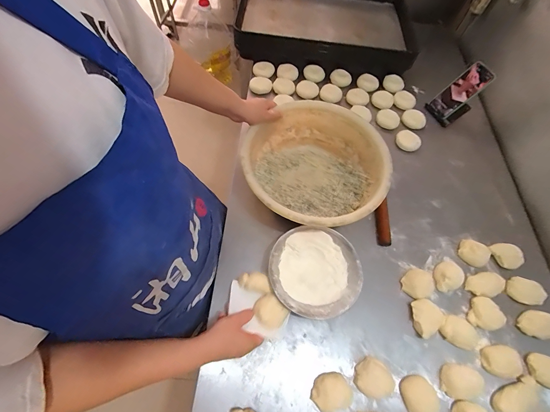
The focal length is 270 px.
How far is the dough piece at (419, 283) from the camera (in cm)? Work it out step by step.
Opposite edges: (400, 283), (434, 283)
True span ≈ 7.5 cm
Apparent span = 434 - 400 = 34 px
Distance from the camera = focal length · true span / apparent span = 270 · 7.5 / 34 = 59.6 cm
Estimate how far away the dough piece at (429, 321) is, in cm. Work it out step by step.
Opposite edges: (427, 299), (427, 339)
True span ≈ 8.3 cm
Apparent span = 339 - 299 = 40 px
Distance from the camera = focal length · true span / apparent span = 270 · 8.3 / 40 = 56.0 cm
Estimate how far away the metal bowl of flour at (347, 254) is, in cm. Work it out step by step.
Opposite edges: (267, 272), (362, 272)
True span ≈ 20.6 cm
Apparent span = 362 - 267 = 95 px
Distance from the camera = focal length · true span / apparent span = 270 · 20.6 / 95 = 58.5 cm
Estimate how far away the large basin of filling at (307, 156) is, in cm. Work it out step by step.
Opposite edges: (241, 163), (392, 164)
True span ≈ 36.5 cm
Apparent span = √((392 - 241)² + (164 - 163)²) = 151 px
Distance from the camera = focal length · true span / apparent span = 270 · 36.5 / 151 = 65.3 cm
